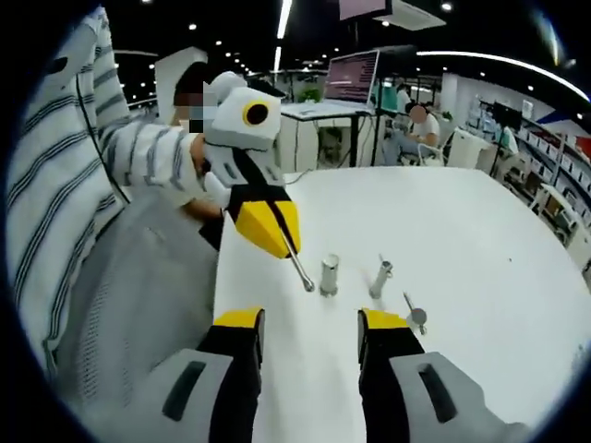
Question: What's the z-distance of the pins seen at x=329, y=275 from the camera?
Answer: 22.2 centimetres, roughly.

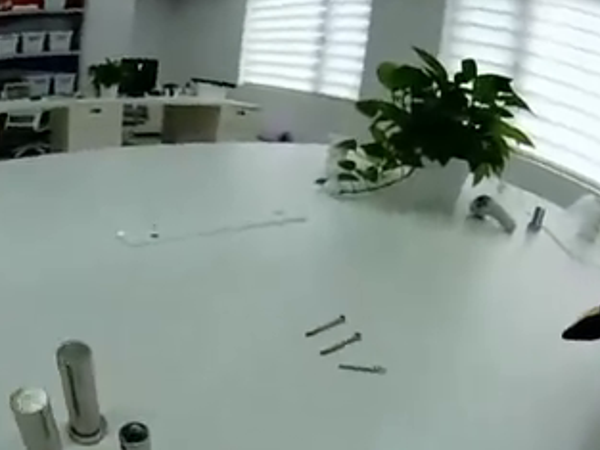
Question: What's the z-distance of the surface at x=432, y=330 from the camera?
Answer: 39.8 centimetres, roughly.

